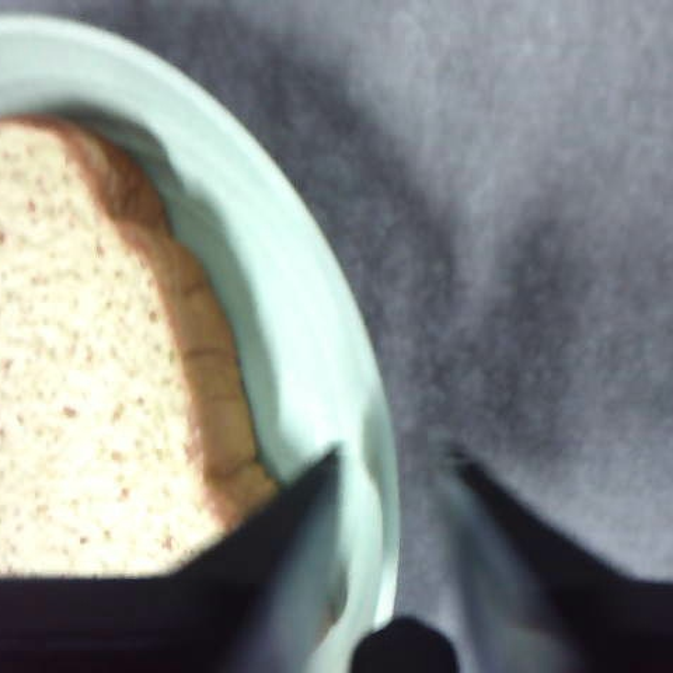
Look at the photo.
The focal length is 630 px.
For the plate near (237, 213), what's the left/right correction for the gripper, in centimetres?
3.8 left
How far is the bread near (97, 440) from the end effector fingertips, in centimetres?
7.7
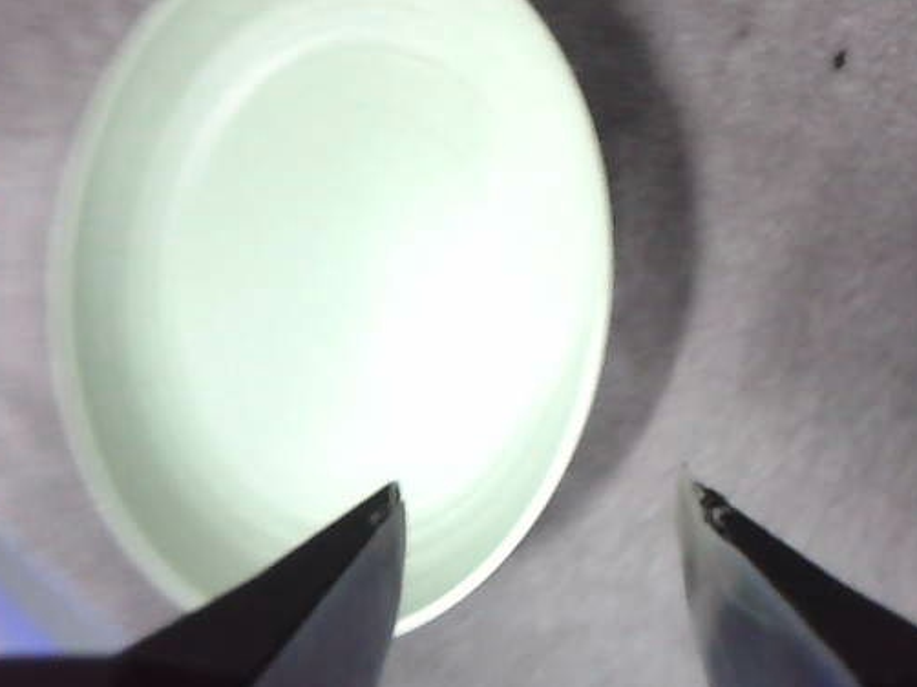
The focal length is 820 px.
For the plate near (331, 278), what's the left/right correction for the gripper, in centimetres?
6.6 left
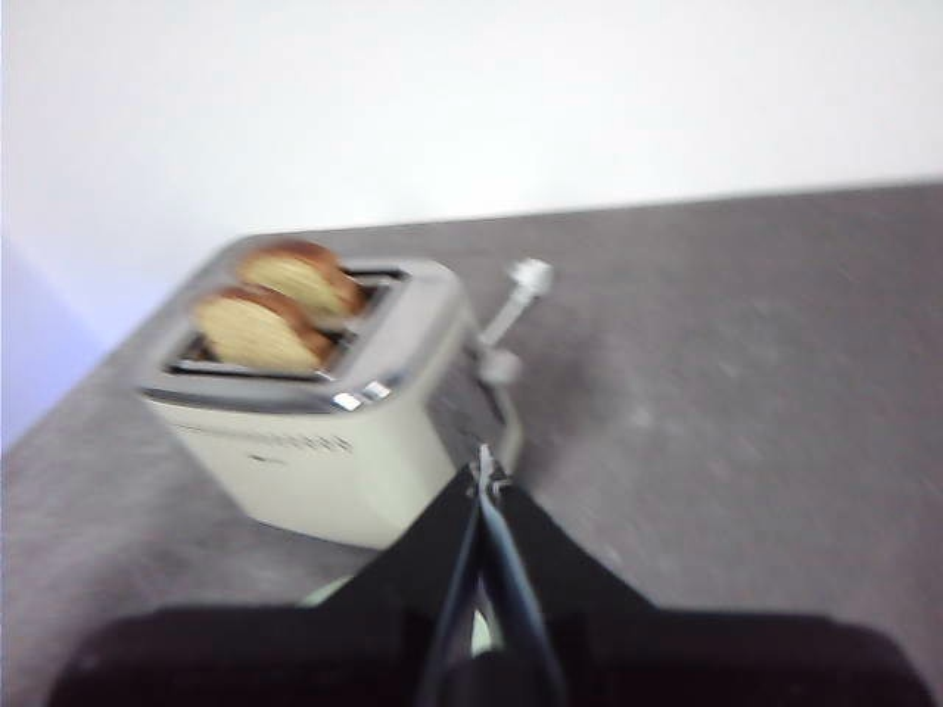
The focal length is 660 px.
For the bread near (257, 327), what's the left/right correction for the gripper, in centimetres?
15.5 left
